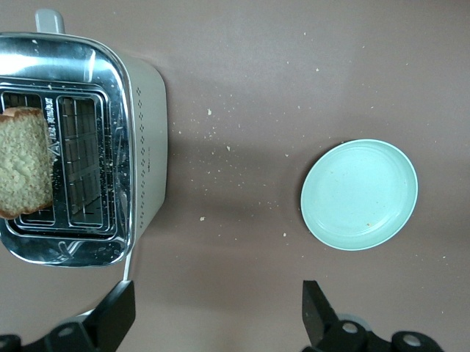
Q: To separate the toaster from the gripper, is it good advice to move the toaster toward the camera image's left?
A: Yes.
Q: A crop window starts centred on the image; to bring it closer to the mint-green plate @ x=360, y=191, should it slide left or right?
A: Right.
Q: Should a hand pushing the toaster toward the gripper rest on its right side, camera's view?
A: No.
